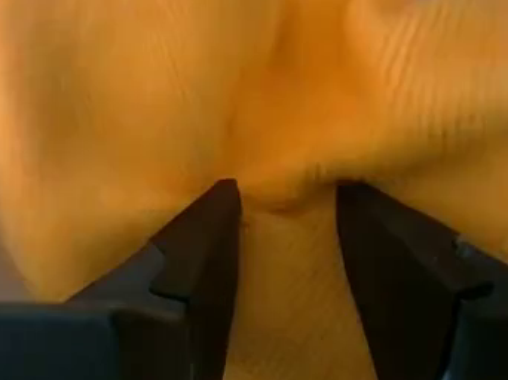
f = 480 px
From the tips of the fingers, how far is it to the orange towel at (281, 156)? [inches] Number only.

0.5

